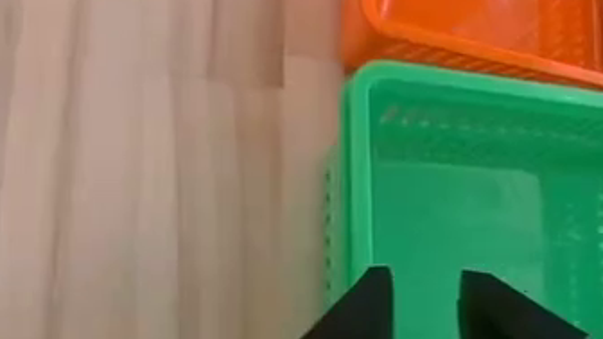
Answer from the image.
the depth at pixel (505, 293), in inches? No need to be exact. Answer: The camera is separated from pixel (505, 293) by 3 in.
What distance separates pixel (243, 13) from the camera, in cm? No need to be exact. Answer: Relative to the camera, pixel (243, 13) sits at a depth of 21 cm.
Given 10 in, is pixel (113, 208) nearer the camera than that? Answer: Yes.
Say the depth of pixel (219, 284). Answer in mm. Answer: In this image, the depth of pixel (219, 284) is roughly 193 mm.
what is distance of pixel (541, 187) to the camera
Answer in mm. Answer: The distance from the camera to pixel (541, 187) is 237 mm.
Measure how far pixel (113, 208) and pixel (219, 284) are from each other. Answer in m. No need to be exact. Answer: A string stretched from pixel (113, 208) to pixel (219, 284) would measure 0.04 m.
